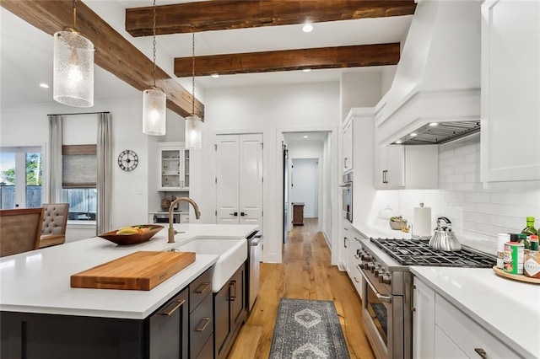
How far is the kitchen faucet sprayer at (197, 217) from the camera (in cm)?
212.3
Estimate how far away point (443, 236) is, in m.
1.899
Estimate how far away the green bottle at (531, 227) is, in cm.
131.5
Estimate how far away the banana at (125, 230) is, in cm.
201.8
